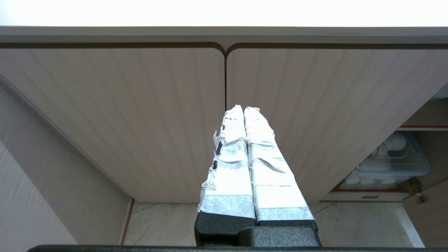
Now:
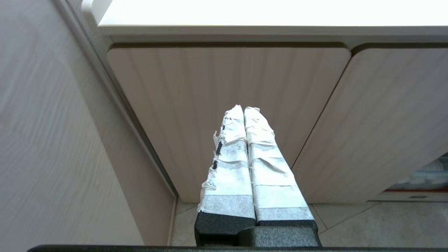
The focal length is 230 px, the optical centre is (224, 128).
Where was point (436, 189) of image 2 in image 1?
[387, 189]
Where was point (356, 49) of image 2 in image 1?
[229, 49]
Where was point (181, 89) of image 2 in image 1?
[76, 89]
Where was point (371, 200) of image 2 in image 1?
[328, 201]
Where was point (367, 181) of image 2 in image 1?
[310, 181]
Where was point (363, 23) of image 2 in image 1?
[222, 24]
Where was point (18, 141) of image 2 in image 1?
out of view
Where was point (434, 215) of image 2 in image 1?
[387, 215]
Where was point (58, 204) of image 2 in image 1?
out of view
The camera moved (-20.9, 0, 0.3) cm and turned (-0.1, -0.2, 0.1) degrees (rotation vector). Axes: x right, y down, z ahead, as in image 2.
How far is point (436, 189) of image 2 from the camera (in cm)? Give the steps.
Match in image 1: (387, 189)
Lens distortion: small
With the camera's turn undone = (387, 189) rotated by (0.1, 0.2, -0.1) degrees = (388, 188)
Shift in x = 388 - 436 = -48 px
Pixels from centre = 388 - 224 = 164 px
Depth = (focal length · move right - pixels from centre · move ahead) / shift = (230 · (-20.9) - 164 · 0.3) / (-48) = (-4807 - 49.2) / (-48) = -4856.2 / (-48) = 101.2 cm
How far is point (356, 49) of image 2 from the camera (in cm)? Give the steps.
Match in image 1: (229, 49)
Lens distortion: small
With the camera's turn undone = (229, 49) rotated by (0.1, 0.2, -0.1) degrees = (230, 49)
Shift in x = 230 - 356 = -126 px
Pixels from centre = 230 - 224 = 6 px
Depth = (focal length · move right - pixels from centre · move ahead) / shift = (230 · (-20.9) - 6 · 0.3) / (-126) = (-4807 - 1.8) / (-126) = -4808.8 / (-126) = 38.2 cm
